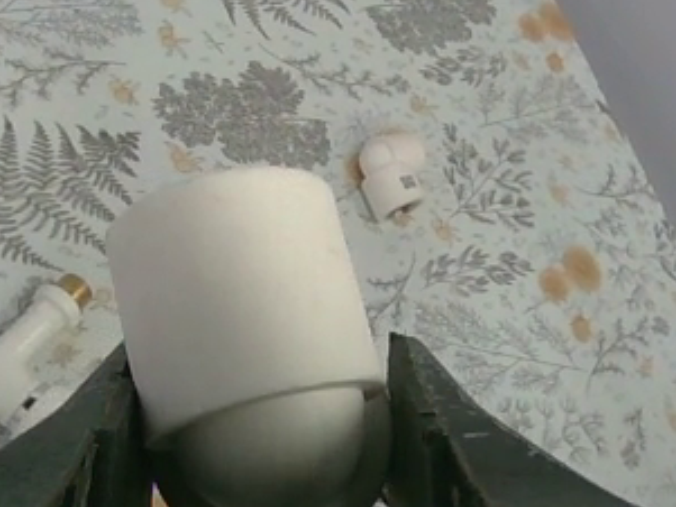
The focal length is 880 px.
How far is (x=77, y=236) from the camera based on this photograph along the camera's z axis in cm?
50.2

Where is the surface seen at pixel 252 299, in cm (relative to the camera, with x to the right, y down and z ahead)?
(-1.1, 0.6, 11.2)

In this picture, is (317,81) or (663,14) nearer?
(317,81)

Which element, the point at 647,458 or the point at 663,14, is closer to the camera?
the point at 647,458

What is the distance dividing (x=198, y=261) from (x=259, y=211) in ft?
0.034

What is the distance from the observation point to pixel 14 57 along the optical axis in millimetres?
527

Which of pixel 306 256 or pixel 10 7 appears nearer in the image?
pixel 306 256

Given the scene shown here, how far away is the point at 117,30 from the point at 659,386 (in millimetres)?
490

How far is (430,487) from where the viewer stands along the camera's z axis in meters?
0.105

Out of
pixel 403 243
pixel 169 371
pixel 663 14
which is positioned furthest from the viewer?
pixel 663 14

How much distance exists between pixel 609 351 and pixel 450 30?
29.7 cm

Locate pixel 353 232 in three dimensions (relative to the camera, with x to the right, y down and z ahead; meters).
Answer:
(0.010, -0.015, 0.610)

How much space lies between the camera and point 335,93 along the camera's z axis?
0.656 meters

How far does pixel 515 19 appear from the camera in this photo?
0.812 meters

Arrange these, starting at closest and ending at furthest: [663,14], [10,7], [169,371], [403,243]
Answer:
[169,371] → [10,7] → [403,243] → [663,14]

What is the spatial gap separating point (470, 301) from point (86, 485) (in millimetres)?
556

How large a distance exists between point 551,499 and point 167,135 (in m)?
0.504

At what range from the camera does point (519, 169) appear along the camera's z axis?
2.390 feet

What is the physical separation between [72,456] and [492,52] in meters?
0.723

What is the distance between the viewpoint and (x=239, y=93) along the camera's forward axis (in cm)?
60.8

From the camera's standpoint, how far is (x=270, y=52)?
63.8 centimetres

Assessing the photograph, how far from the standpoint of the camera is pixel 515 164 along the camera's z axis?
727 millimetres

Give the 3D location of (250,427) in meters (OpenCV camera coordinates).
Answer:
(-0.011, 0.022, 0.111)
